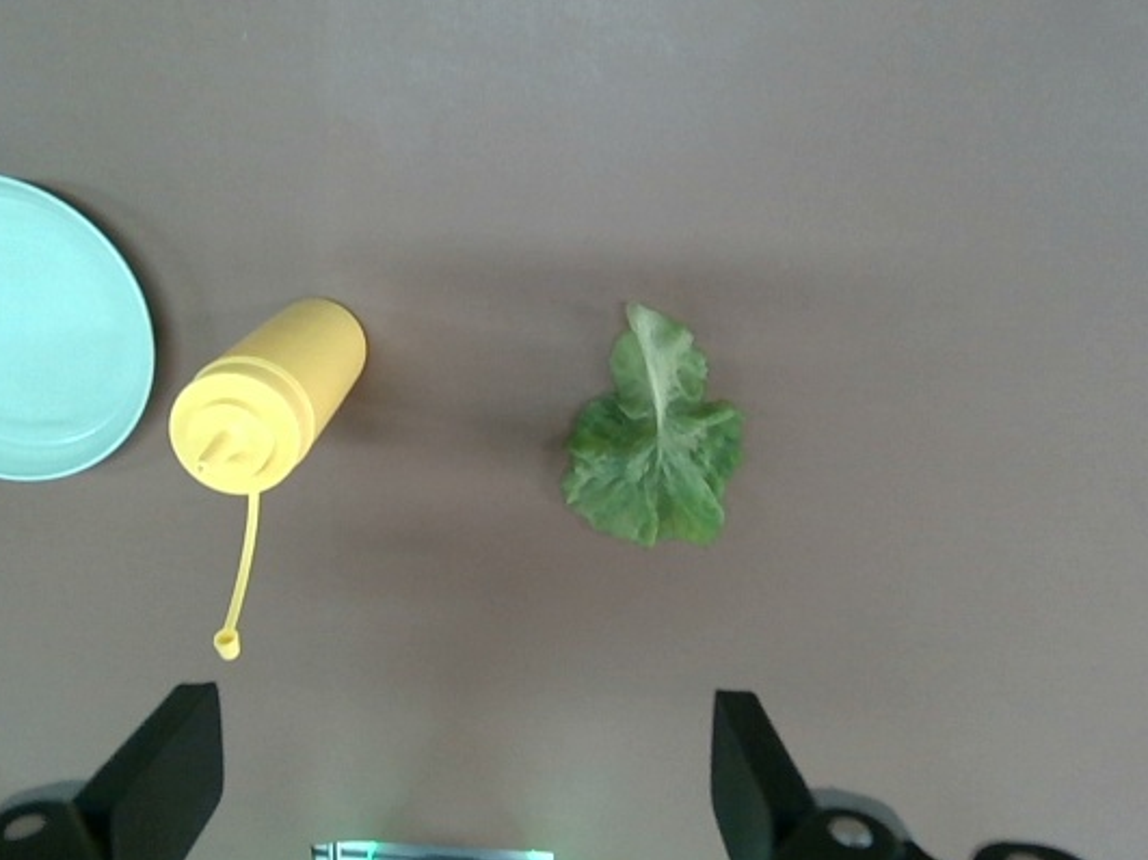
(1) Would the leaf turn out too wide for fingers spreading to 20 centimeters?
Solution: no
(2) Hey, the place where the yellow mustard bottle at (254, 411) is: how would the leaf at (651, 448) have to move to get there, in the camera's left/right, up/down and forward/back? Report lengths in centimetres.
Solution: left by 20.6 centimeters, up by 2.5 centimeters, back by 16.0 centimeters
